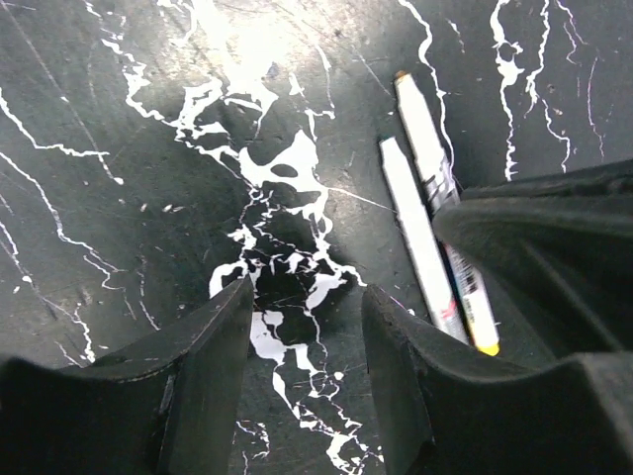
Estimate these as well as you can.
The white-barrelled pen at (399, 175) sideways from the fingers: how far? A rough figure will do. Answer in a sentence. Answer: That's 3 centimeters right.
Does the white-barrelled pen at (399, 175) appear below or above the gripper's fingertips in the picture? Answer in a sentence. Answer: The white-barrelled pen at (399, 175) appears above the gripper's fingertips in the picture.
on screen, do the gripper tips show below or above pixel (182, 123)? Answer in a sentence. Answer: The gripper tips appear below pixel (182, 123) in the frame.
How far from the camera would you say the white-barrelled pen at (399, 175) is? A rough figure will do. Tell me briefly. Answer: Depth: 14 centimeters.
